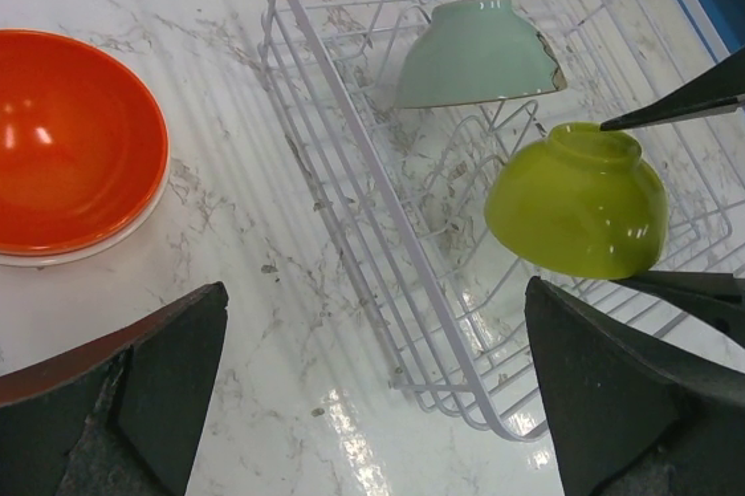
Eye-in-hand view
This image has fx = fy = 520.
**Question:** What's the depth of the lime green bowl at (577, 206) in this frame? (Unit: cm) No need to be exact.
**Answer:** 29 centimeters.

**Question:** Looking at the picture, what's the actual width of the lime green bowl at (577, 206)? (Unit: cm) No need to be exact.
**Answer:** 10 centimeters.

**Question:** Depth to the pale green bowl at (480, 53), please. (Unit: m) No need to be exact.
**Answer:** 0.32 meters.

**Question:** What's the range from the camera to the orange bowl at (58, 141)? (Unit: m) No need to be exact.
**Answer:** 0.28 meters.

